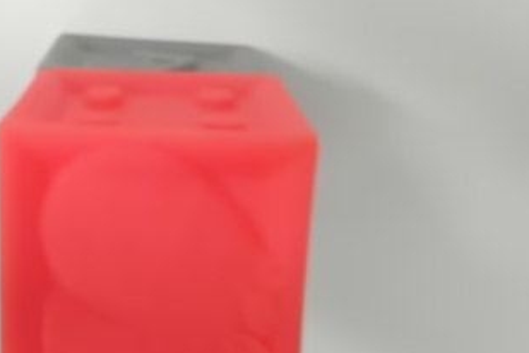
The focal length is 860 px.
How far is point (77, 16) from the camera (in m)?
0.247
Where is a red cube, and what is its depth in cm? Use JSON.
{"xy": [154, 191], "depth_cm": 14.9}
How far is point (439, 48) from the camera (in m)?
0.248
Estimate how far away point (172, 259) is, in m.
0.152
